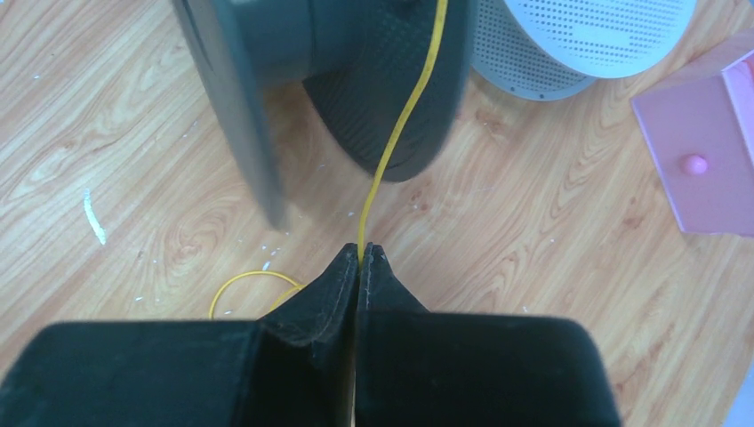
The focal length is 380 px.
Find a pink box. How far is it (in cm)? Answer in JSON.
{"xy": [694, 110], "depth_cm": 31.6}
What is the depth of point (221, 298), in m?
0.25
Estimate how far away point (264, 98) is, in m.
0.26
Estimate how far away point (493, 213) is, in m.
0.32
